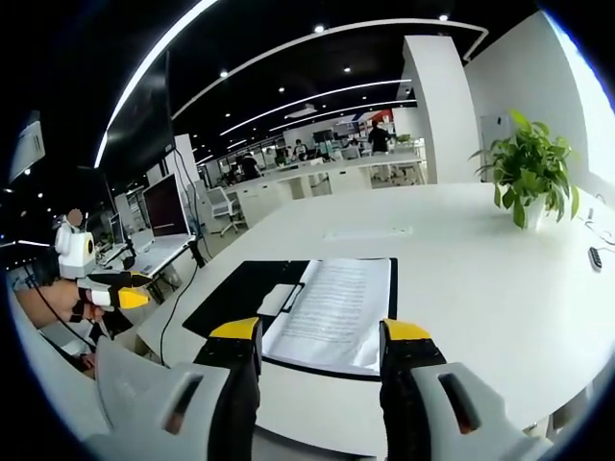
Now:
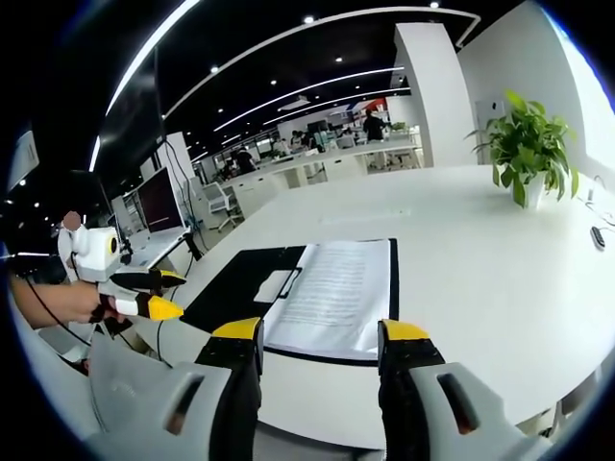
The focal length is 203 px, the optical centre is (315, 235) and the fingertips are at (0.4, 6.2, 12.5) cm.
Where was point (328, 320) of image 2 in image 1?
[328, 336]
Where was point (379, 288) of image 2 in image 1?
[378, 307]
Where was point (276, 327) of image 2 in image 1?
[279, 341]
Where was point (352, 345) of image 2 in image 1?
[350, 361]
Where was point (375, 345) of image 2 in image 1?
[373, 361]
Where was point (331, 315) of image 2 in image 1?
[331, 331]
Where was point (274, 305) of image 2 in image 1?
[277, 319]
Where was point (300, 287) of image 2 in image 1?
[302, 303]
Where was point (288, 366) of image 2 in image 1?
[290, 377]
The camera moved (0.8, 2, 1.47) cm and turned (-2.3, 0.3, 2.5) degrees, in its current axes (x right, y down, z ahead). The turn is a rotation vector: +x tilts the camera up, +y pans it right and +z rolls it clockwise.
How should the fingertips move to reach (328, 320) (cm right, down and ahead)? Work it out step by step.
In image 1: (328, 336)
Lens distortion: small
Without the rotation = (328, 336) rotated by (2.3, -0.3, -2.5) degrees = (331, 325)
Shift in y = 325 − 320 = 5 px, too small to triangulate
Depth ≈ 29.8 cm
Right of the camera ≈ 2.0 cm
Down from the camera ≈ 13.4 cm
Offset = (right, down, depth) − fingertips = (2.0, 13.4, 29.8) − (0.4, 6.2, 12.5) = (1.6, 7.2, 17.3) cm
Between the fingers? no
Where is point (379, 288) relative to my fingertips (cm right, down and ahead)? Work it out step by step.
In image 1: (378, 307)
Lens distortion: small
Without the rotation = (378, 307) rotated by (2.3, -0.3, -2.5) degrees = (379, 295)
Shift in y = 295 − 288 = 7 px, too small to triangulate
Depth ≈ 33.2 cm
Right of the camera ≈ 11.0 cm
Down from the camera ≈ 9.3 cm
Offset = (right, down, depth) − fingertips = (11.0, 9.3, 33.2) − (0.4, 6.2, 12.5) = (10.6, 3.1, 20.7) cm
Between the fingers? no
